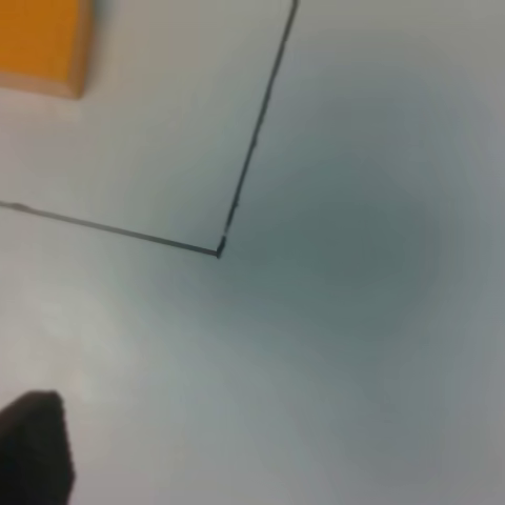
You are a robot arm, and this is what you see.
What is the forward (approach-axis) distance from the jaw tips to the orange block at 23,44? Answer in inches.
About 6.9 in along the axis.
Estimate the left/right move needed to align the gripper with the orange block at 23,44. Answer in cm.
That's 10.2 cm left.
